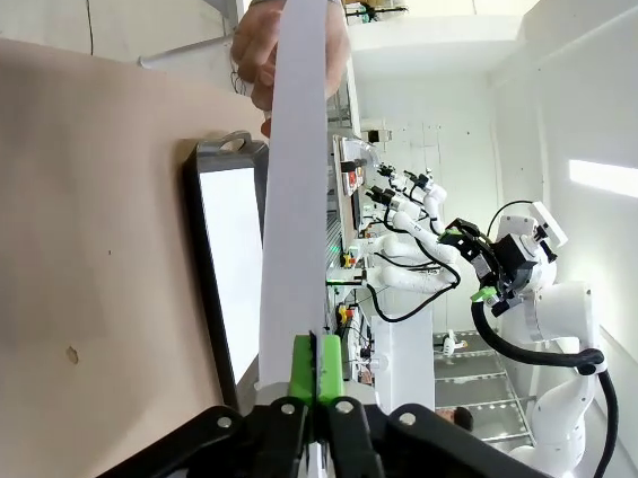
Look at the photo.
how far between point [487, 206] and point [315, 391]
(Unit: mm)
4961 millimetres
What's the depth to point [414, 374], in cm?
230.6 centimetres
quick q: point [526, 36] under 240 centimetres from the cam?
no
